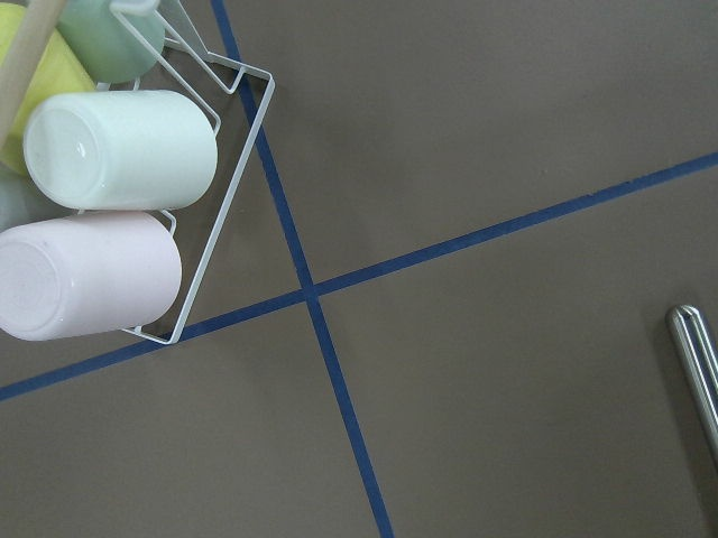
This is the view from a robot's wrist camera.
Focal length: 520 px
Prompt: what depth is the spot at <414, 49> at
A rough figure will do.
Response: It's roughly 17 inches from the lens.

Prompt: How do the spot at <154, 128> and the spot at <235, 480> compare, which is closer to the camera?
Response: That's the spot at <154, 128>.

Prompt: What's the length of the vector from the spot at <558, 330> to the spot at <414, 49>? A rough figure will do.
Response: It comes to 10 inches.

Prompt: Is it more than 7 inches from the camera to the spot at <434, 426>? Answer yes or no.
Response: yes

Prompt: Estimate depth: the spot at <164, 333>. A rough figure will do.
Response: Around 16 inches.

